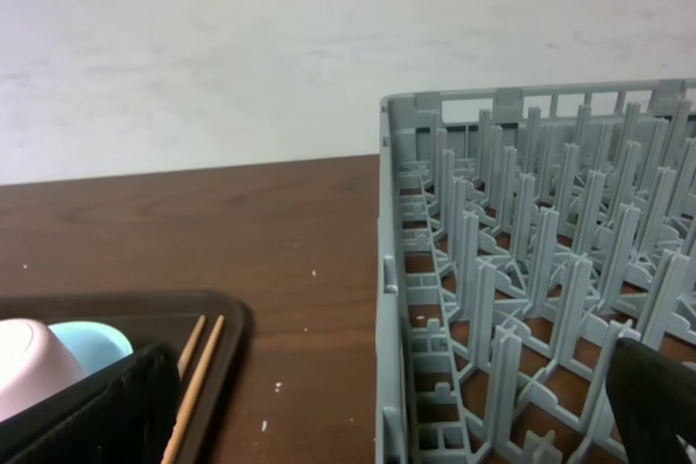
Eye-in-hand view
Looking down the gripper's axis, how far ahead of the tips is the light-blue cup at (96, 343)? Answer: 14.3 centimeters from the fingertips.
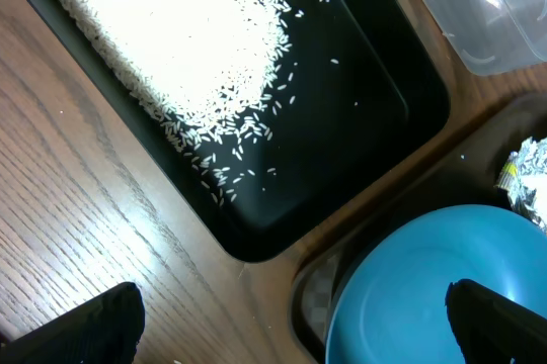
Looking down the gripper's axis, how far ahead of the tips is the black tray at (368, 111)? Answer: 18.4 centimeters from the fingertips.
